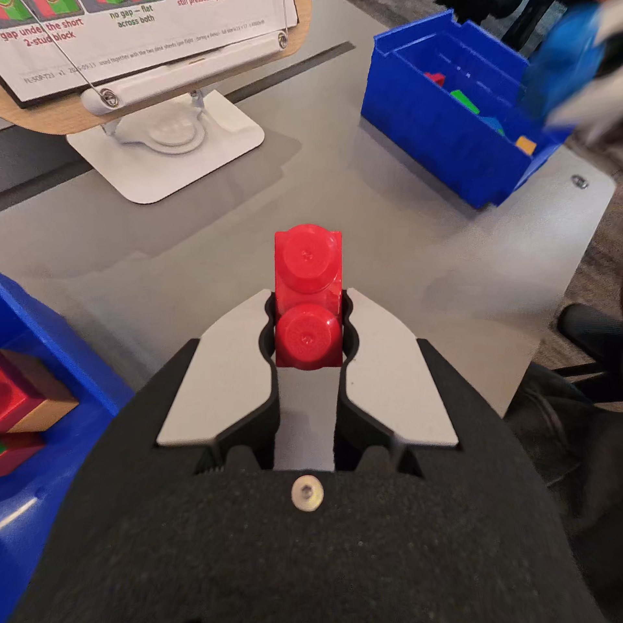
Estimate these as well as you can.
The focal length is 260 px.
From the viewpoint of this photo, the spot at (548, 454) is 0.356 metres away.
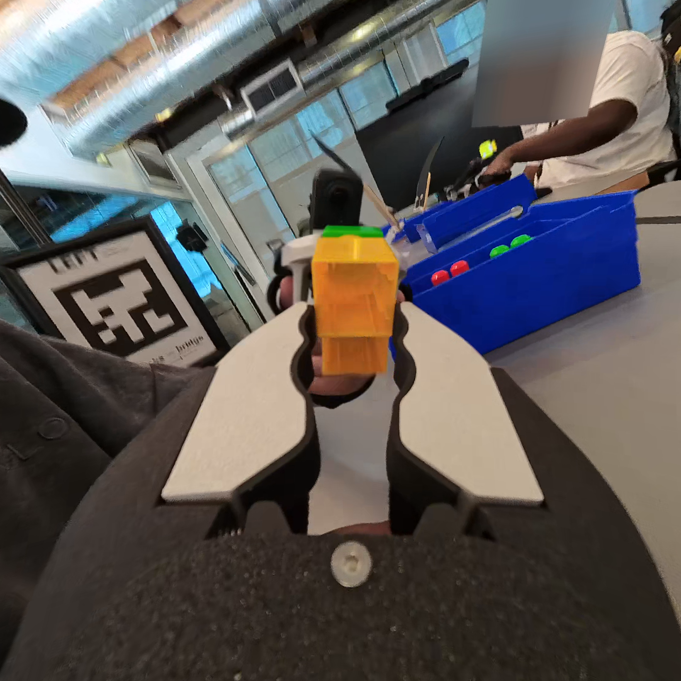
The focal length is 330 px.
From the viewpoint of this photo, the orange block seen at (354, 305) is 0.125 metres away.
